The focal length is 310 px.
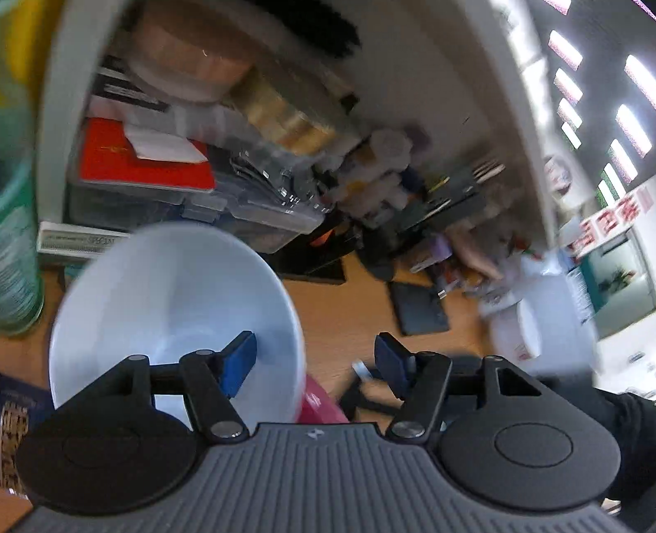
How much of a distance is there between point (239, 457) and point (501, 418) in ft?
0.185

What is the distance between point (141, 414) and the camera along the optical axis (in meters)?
0.055

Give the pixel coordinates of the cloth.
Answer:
[318,405]

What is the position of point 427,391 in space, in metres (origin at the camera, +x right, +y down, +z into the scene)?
(0.027, 0.034, 0.074)

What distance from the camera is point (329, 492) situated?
4.1cm

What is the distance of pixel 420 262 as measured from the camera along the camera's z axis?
0.440 m

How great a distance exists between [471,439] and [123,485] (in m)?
0.067

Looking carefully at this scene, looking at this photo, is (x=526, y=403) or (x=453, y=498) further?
(x=526, y=403)

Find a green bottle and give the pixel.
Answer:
(15, 246)

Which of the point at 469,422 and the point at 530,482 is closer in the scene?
the point at 530,482

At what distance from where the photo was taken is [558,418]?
49mm

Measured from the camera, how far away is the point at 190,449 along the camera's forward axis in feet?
0.154

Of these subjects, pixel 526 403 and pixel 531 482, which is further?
pixel 526 403

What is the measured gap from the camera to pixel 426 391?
0.075m

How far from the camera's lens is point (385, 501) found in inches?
1.50

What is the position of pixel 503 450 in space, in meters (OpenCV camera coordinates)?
(0.035, 0.036, 0.045)

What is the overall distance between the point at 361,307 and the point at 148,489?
30.5 centimetres

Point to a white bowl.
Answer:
(163, 295)

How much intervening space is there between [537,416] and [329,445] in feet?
0.157

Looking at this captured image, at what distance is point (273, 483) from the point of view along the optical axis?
1.66 inches
